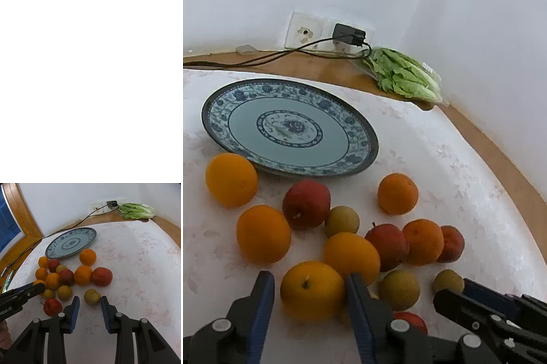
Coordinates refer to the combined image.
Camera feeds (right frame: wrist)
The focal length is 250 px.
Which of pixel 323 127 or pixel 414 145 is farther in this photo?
pixel 414 145

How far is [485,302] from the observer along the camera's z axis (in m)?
0.156

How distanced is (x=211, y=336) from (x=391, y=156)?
9.96 inches

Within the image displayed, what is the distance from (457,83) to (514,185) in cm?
33.3

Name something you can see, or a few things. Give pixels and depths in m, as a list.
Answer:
- blue patterned plate (361, 134): 0.265 m

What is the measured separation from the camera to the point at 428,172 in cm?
29.6

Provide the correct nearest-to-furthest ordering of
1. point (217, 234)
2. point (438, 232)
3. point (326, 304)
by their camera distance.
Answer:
point (326, 304) < point (217, 234) < point (438, 232)

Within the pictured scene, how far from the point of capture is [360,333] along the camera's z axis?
79mm

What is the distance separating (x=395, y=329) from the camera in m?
0.072

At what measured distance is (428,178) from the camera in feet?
0.937

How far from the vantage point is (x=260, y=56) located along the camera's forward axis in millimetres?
393

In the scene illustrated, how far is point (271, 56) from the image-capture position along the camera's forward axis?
15.67 inches

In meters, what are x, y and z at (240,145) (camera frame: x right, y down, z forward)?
(-0.101, -0.033, 0.183)

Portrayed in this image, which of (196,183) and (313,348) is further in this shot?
(196,183)

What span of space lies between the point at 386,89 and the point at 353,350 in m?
0.460

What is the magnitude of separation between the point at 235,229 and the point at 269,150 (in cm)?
8.2

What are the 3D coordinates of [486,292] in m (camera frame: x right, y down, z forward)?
(0.099, 0.078, 0.159)

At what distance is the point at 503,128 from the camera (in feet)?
1.952
